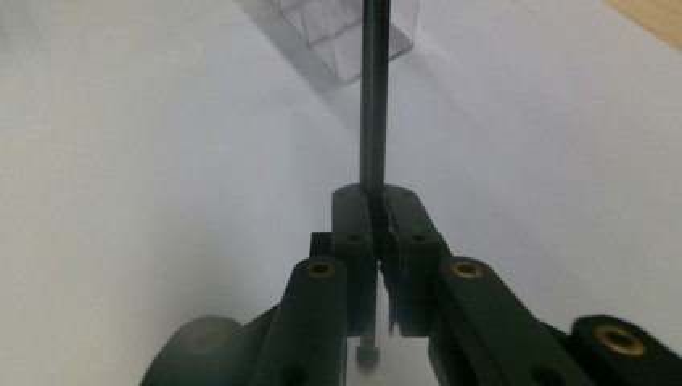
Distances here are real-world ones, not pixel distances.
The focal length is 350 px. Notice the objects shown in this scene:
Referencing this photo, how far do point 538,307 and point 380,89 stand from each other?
133 millimetres

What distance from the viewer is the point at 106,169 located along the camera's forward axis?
0.213m

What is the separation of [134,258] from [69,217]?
5.2 centimetres

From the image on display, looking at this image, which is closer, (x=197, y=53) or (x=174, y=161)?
(x=174, y=161)

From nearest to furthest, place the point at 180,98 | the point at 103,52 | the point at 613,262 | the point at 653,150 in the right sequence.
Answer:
1. the point at 613,262
2. the point at 653,150
3. the point at 180,98
4. the point at 103,52

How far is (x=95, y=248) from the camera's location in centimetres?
19.2

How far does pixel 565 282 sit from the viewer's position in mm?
161

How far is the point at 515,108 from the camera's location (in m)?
0.201

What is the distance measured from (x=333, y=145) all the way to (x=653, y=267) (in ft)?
0.545

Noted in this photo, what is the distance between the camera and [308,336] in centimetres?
5.2

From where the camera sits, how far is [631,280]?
0.158 meters

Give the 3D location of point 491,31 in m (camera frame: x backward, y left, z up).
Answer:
(-0.226, -0.098, 0.105)

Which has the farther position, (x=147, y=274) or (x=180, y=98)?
(x=180, y=98)

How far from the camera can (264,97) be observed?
0.734 feet

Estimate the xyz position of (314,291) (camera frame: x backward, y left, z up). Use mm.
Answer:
(-61, 5, -18)

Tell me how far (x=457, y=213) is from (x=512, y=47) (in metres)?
0.120

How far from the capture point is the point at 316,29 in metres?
0.204
